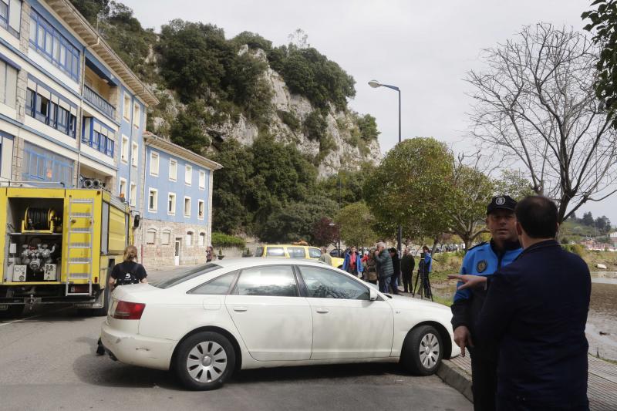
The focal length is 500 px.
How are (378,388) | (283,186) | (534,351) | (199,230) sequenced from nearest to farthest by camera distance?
1. (534,351)
2. (378,388)
3. (199,230)
4. (283,186)

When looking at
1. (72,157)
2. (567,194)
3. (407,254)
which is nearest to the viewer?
(567,194)

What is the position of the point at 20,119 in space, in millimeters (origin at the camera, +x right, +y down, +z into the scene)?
(-12478, -3742, 21781)

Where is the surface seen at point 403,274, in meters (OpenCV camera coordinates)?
(3.61, 2.60, 19.08)

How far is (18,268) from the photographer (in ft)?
35.3

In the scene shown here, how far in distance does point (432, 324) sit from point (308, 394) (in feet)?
6.84

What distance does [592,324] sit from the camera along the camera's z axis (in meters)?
15.4

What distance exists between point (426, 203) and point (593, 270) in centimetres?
3612

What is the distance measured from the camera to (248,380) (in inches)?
248

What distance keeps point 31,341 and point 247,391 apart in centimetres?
499

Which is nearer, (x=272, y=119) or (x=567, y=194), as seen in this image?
(x=567, y=194)

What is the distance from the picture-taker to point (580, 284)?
98.0 inches

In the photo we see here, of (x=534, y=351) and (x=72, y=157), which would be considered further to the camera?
(x=72, y=157)

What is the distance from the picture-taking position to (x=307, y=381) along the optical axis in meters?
6.32

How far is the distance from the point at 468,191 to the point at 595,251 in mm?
57208

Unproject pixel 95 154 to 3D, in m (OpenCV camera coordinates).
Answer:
(-12.86, -3.07, 30.33)

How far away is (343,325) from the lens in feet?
20.6

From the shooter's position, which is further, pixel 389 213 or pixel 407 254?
pixel 389 213

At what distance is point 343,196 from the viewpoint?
7925cm

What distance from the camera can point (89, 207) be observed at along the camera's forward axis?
11.1 metres

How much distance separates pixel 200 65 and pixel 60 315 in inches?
2465

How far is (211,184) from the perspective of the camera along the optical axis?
52.5 meters

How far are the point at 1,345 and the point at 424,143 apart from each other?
89.7ft
